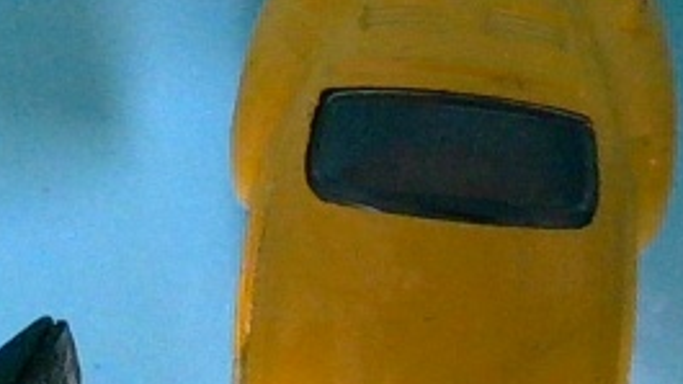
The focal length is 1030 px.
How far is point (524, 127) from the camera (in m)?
0.087
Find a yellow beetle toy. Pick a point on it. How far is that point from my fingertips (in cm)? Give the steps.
Where the fingertips would meet: at (473, 327), depth ≈ 10.2 cm
Yellow beetle toy: at (436, 326), depth ≈ 8.3 cm
Forward = object depth − fingertip depth = 8.3 − 10.2 = -1.9 cm
Right of the fingertips ≈ -0.5 cm
Down from the fingertips ≈ -0.4 cm
Distance = √(forward² + right² + down²) = √((-1.9)² + (-0.5)² + (-0.4)²) = 2.0 cm
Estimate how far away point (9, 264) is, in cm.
13.2
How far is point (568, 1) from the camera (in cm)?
9.9
